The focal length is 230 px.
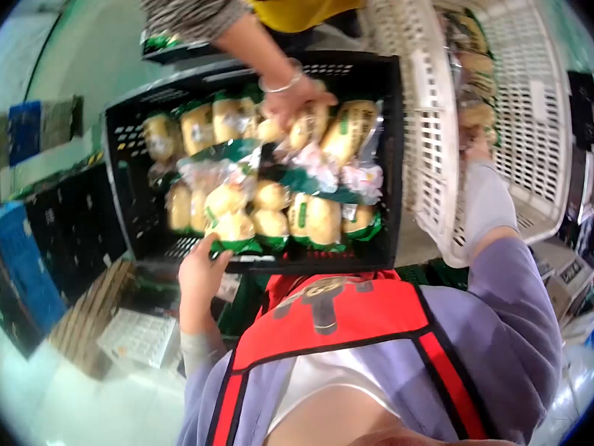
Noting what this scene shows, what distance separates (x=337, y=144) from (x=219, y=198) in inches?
9.60

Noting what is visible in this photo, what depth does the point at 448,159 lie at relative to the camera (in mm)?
256

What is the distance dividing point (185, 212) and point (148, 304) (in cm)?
112.7

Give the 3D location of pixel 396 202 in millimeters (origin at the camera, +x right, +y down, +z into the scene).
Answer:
(175, -34, 372)

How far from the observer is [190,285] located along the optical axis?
34.5 centimetres

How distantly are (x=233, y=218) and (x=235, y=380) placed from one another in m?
0.29

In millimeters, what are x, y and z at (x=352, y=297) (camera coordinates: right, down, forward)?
(65, 86, 250)

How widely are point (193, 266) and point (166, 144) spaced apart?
317mm

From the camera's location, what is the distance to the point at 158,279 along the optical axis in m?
1.37

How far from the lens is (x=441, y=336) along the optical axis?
6.61 inches

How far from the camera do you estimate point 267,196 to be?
17.26 inches

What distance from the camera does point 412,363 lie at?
16.0 centimetres

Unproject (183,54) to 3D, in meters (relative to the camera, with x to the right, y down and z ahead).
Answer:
(-0.542, -0.811, 0.780)

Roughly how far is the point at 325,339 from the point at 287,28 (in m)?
0.79

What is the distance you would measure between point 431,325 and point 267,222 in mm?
349

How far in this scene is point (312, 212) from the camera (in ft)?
1.50

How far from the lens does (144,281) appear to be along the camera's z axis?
1349 millimetres

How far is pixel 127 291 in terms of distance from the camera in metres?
1.31
